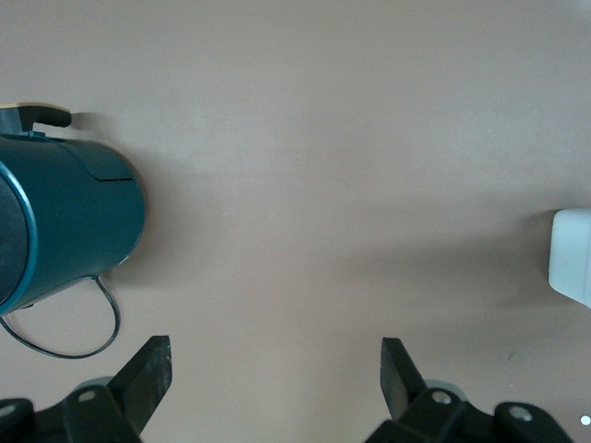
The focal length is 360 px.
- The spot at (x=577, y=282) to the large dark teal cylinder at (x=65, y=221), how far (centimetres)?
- 71.4 cm
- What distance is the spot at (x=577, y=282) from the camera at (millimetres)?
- 539 mm
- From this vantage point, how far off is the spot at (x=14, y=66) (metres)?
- 0.601 m
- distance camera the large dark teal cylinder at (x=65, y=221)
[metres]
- 0.415 m
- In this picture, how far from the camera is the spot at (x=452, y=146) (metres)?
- 0.593 m
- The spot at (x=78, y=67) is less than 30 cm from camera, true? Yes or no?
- no
